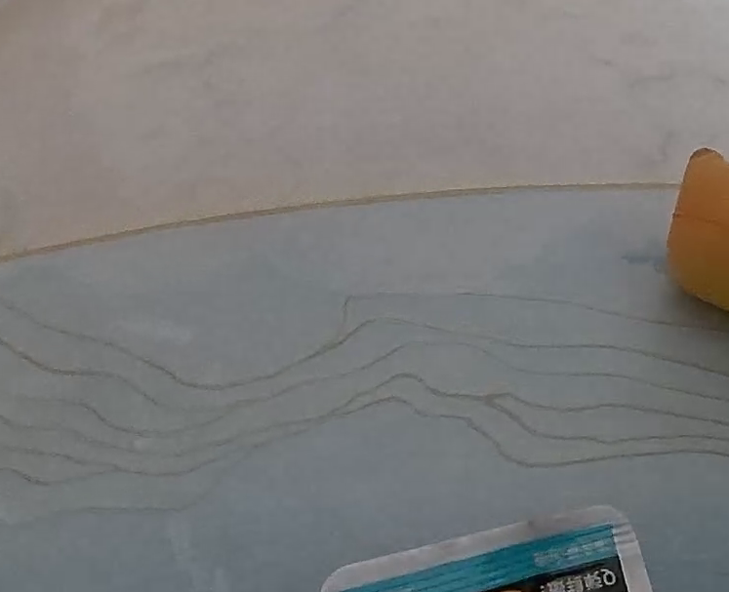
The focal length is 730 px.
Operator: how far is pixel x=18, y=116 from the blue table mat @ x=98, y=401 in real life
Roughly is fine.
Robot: Close to 22 centimeters.
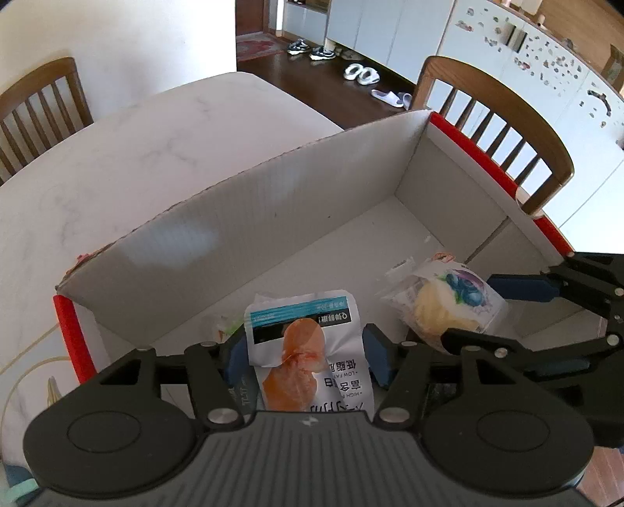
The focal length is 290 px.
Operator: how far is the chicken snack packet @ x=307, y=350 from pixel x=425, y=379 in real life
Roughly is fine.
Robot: Close to 8 centimeters.
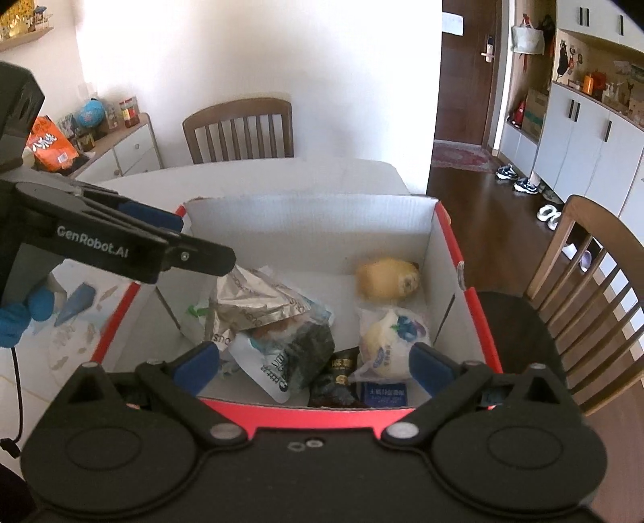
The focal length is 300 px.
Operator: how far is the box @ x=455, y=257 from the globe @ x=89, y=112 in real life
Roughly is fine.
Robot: Close to 154 centimeters.
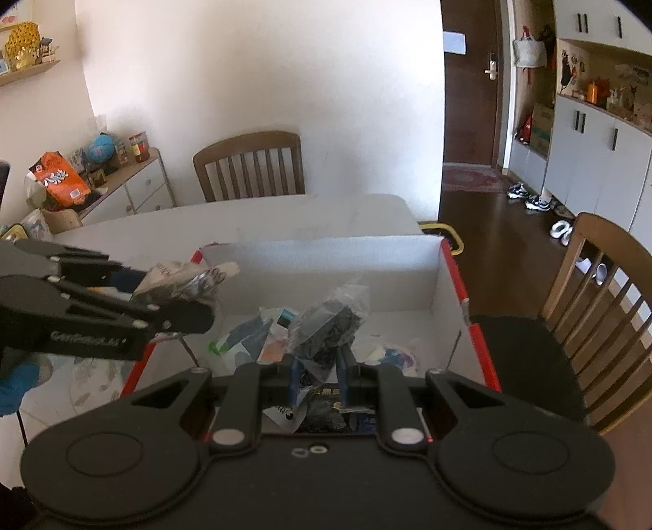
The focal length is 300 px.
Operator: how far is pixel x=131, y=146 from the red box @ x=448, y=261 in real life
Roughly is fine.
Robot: Close to 143 centimeters.
